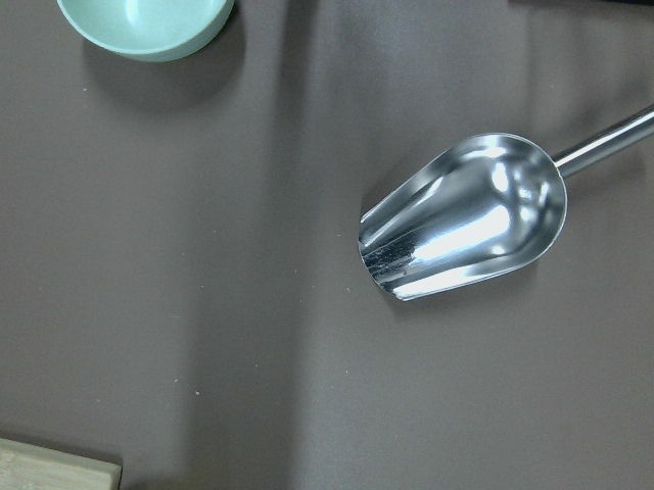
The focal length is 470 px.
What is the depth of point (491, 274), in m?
0.337
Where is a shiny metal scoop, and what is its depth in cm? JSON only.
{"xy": [480, 213], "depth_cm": 34.5}
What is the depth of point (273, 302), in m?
0.370
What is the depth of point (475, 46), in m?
0.372
